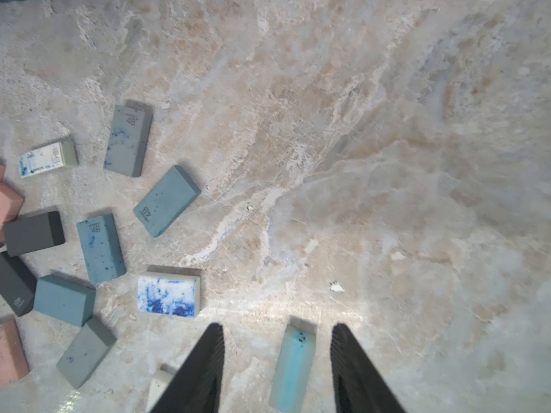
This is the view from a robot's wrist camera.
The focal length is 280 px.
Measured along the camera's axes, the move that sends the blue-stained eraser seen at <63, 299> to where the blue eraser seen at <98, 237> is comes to 3.2 centimetres to the right, 4.5 centimetres up and 0.8 centimetres back.
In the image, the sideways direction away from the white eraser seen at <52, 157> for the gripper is right.
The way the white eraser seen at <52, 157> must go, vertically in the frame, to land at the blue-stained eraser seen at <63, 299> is down.
